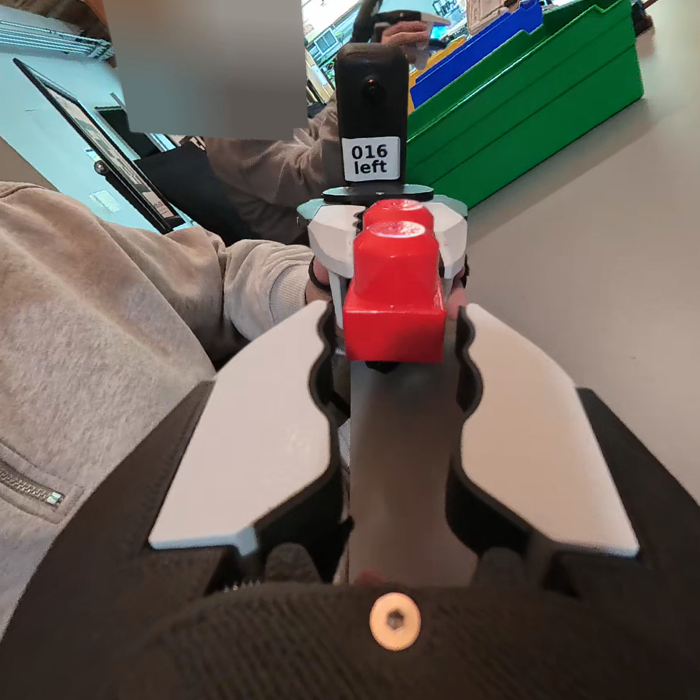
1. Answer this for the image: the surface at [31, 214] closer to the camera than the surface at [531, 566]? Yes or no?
No
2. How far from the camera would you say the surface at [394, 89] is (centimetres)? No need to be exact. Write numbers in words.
Twenty-five centimetres
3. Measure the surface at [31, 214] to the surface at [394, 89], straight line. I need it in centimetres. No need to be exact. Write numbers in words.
Twenty-nine centimetres
